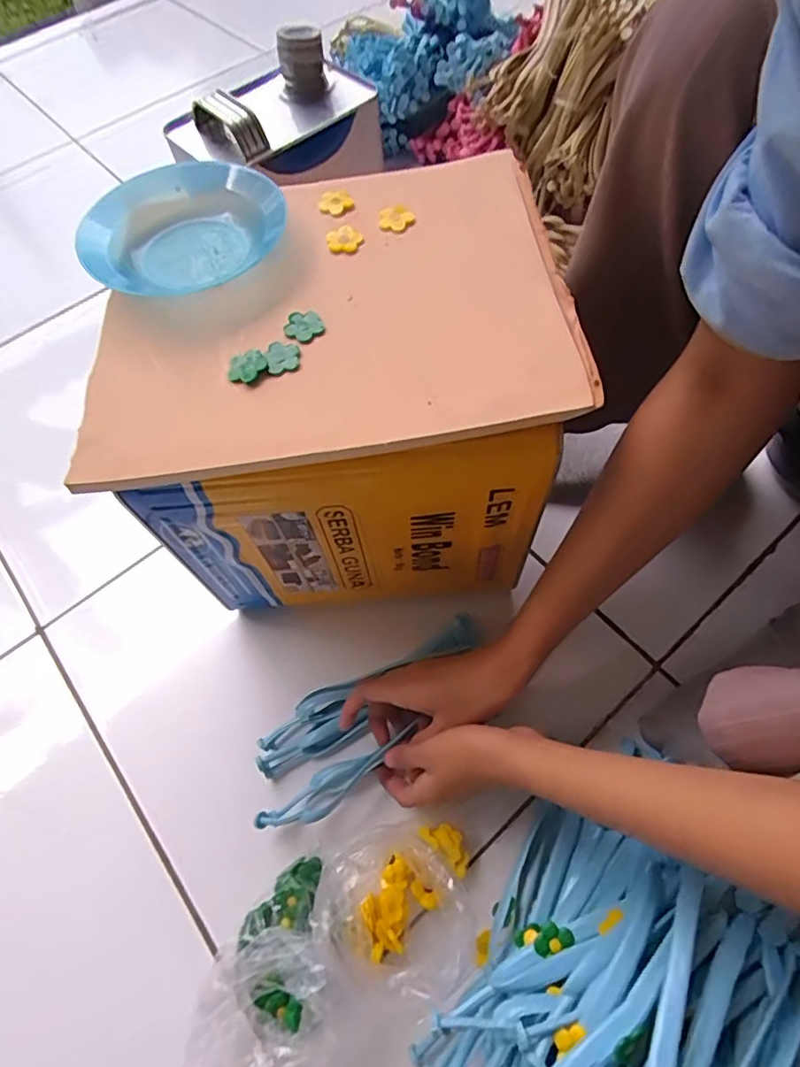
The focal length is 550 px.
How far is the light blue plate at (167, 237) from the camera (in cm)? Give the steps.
Opposite edges: (77, 258), (284, 200)
Physical size ≈ 14.0 cm
Size in the image = √((284 - 77)² + (258 - 200)²) = 215 px
Depth = focal length · physical size / size in the image = 550 · 14.0 / 215 = 35.8 cm
